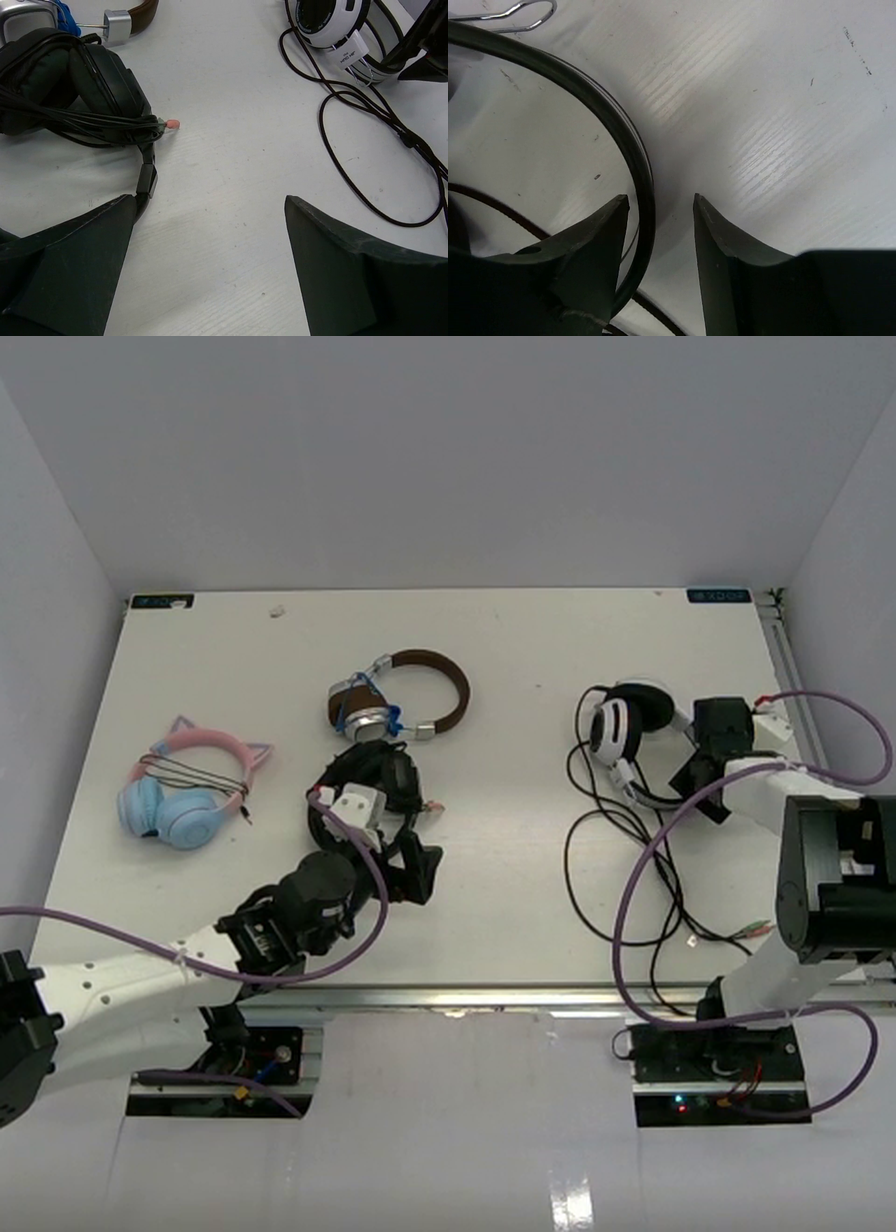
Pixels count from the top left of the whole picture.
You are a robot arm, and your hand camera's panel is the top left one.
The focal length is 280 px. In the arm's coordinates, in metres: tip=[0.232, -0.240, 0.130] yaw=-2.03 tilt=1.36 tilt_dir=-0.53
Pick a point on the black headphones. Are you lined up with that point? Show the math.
Black headphones: pixel (66, 80)
Spot straight below the gripper: (174, 244)
Gap right in the image: about -0.102 m
Gap up in the image: about 0.106 m
Image right, in the arm's axes = (cos(yaw), sin(yaw)) = (cos(-2.03), sin(-2.03)) = (-0.443, -0.896)
Image up, in the arm's axes = (-sin(yaw), cos(yaw)) = (0.896, -0.443)
Move = gap right * image right + gap up * image up = -0.102 * (-0.443, -0.896) + 0.106 * (0.896, -0.443) = (0.140, 0.044) m
Target = tip + move = (0.232, -0.240) + (0.140, 0.044) = (0.372, -0.196) m
Length of the move = sqrt(0.140^2 + 0.044^2) = 0.147 m
Lined up (within 0.02 m)? 0.147 >= 0.02, so no
